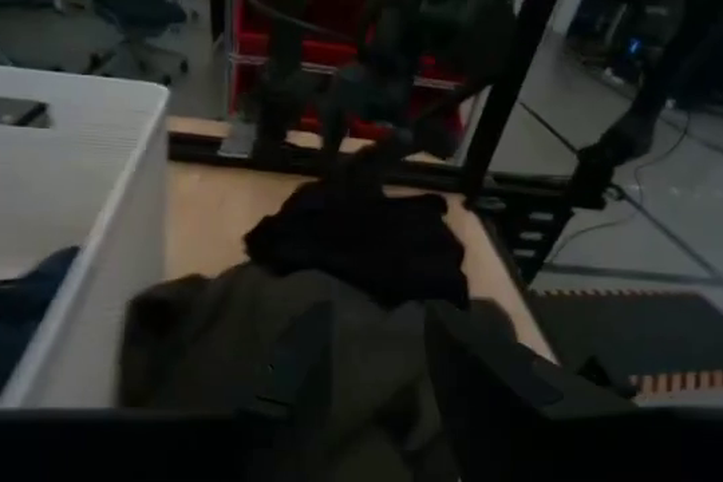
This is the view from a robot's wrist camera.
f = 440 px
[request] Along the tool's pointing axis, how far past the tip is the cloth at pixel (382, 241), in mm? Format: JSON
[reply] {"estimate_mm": 321}
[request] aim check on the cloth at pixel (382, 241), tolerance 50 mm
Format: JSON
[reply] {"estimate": false}
